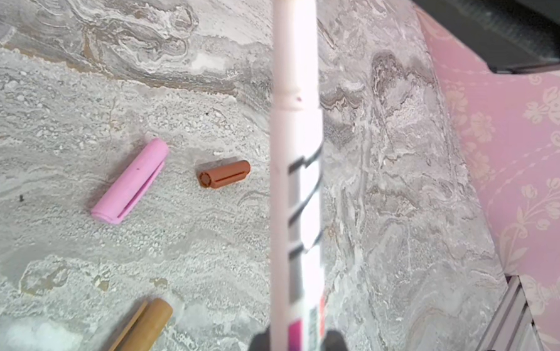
please estimate depth for pixel [403, 276] -> 18.4 in, roughly.
Please report the distance between the lens and pixel [116, 221]. -> The depth is 9.7 in.
What's the distance from my viewpoint to pixel [83, 229]? -> Depth: 9.4 in.
If you stretched a string from pixel [336, 292] straight to pixel [245, 107], how long would it be? -> They're about 6.7 in apart.
